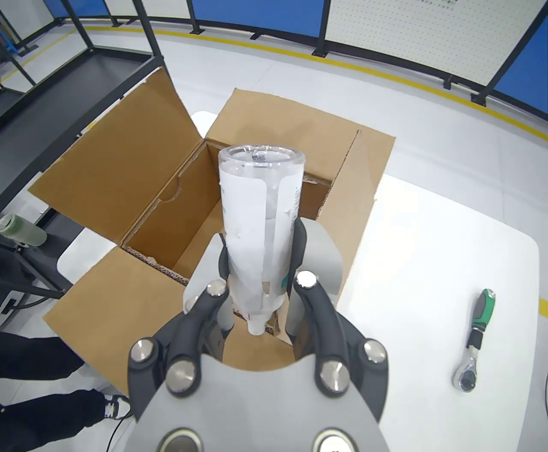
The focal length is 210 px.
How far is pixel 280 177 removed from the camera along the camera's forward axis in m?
0.084

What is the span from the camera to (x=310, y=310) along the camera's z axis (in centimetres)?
7.5

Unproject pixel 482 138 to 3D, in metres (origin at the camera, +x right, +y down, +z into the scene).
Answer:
(1.702, -0.702, 1.453)

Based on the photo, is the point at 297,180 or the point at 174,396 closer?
the point at 174,396

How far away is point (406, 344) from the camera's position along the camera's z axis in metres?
0.363

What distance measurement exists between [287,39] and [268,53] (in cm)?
23.9

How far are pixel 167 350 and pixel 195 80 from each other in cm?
229.0

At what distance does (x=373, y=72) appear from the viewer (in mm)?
1841

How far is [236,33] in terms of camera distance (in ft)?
7.092

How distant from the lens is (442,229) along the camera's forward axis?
452 mm

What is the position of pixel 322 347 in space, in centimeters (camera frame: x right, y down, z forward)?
(1.7, 3.7, 6.3)

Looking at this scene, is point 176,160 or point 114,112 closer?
point 114,112

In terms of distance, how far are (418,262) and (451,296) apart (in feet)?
0.288

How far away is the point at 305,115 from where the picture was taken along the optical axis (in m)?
0.354

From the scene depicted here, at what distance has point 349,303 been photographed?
397mm

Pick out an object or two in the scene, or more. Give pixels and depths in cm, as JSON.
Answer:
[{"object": "open box", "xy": [140, 170], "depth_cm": 29.6}]

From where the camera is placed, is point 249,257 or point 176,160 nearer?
point 249,257

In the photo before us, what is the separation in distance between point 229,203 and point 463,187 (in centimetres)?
178.3
